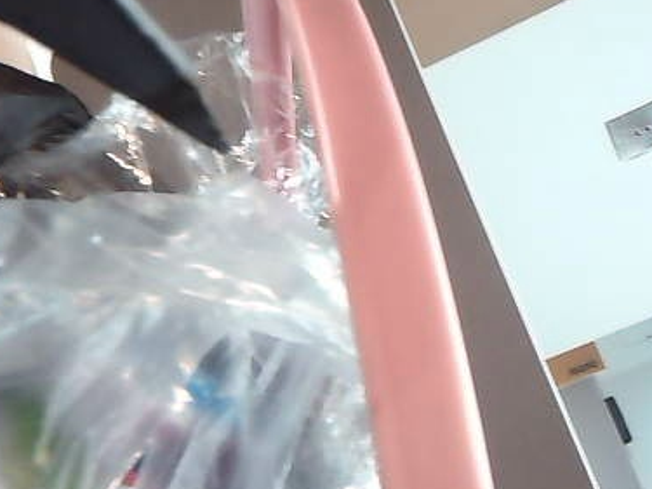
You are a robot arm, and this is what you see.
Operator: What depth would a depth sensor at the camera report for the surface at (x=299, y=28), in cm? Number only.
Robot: 10.8
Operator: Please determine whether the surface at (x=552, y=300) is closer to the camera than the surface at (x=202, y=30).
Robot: no
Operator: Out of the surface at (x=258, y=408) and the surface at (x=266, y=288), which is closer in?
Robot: surface at (x=266, y=288)
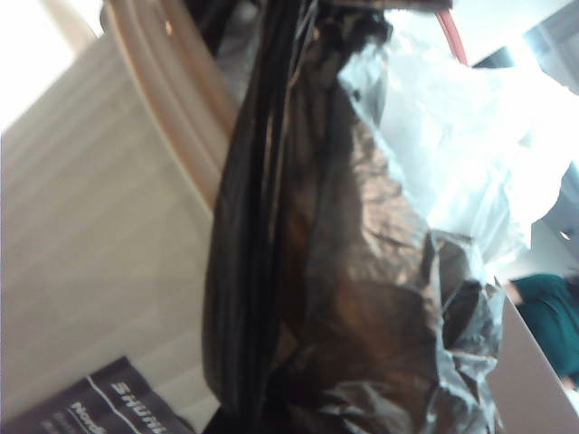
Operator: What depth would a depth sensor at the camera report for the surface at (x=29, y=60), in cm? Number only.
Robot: 50.5
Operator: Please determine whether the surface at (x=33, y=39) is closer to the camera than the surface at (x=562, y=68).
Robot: yes
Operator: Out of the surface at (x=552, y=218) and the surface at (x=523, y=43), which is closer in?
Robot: surface at (x=523, y=43)
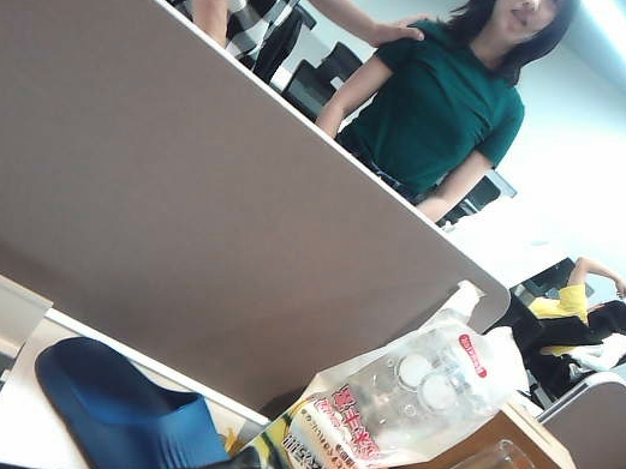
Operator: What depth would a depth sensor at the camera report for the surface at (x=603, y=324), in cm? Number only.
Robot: 328.1
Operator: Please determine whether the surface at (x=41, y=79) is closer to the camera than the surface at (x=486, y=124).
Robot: yes
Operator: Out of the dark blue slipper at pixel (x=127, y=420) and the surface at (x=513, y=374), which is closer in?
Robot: dark blue slipper at pixel (x=127, y=420)
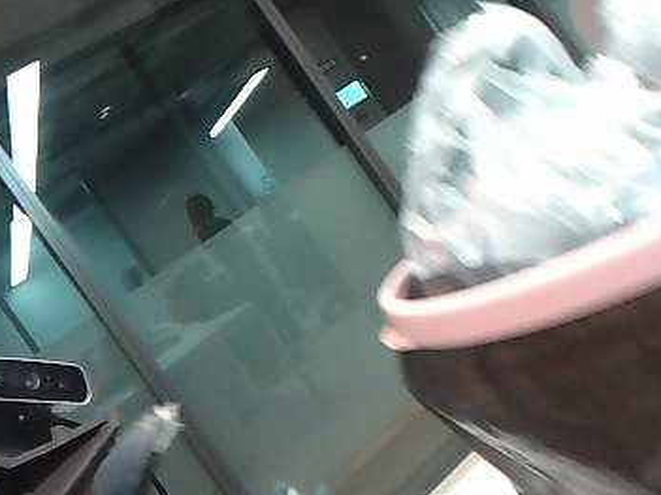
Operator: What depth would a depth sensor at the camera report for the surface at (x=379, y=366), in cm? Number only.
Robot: 317.1
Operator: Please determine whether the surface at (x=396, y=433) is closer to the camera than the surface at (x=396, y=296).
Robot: no
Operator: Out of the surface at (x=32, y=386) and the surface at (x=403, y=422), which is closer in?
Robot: surface at (x=32, y=386)
